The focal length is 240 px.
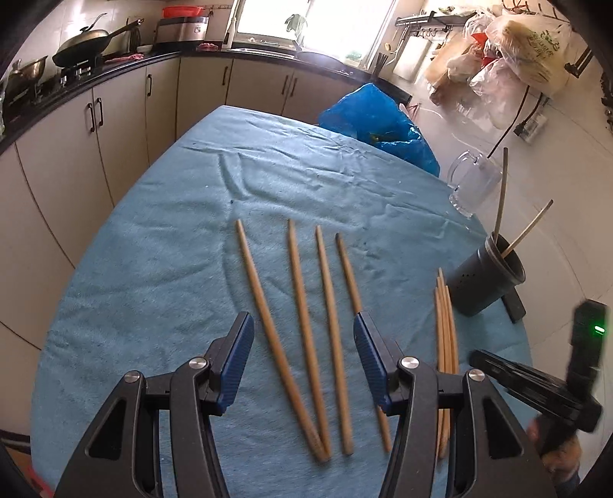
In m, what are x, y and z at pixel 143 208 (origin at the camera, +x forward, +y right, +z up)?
(0.216, -0.181, 0.053)

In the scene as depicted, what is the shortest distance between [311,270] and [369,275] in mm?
69

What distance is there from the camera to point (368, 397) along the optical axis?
172mm

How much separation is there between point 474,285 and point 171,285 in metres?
0.34

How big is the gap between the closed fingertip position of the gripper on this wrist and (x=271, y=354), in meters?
0.07

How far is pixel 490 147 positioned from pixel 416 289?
2.312ft

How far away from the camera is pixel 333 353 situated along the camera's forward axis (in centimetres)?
19.0

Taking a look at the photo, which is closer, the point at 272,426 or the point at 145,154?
the point at 272,426

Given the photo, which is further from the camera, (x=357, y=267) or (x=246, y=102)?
(x=246, y=102)

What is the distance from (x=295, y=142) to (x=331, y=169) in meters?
0.10

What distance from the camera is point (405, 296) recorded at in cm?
25.7

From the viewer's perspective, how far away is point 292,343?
0.610 feet

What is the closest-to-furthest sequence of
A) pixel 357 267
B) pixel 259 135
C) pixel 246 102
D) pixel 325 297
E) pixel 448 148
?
pixel 325 297
pixel 357 267
pixel 259 135
pixel 448 148
pixel 246 102

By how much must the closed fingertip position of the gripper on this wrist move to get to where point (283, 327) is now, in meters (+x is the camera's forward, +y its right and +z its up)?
(0.062, -0.017, -0.025)

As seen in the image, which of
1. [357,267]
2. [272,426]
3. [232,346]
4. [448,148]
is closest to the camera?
[232,346]

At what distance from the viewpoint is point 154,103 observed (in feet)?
2.97

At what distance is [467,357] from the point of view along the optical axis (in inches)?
8.92

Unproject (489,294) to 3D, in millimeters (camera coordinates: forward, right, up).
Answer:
(231, 238, -49)

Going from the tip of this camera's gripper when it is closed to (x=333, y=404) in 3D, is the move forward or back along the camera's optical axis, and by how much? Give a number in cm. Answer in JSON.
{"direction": "forward", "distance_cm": 3.2}

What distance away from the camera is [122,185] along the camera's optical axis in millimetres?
917

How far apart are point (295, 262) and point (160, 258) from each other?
0.437 ft

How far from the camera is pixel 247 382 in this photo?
0.15 m

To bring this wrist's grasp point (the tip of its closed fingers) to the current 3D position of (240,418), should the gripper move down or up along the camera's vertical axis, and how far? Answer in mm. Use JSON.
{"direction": "down", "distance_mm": 82}

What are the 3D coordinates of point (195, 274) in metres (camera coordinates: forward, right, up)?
(0.195, -0.097, -0.016)

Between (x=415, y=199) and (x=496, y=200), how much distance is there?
407 millimetres

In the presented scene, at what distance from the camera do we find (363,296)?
23.8cm
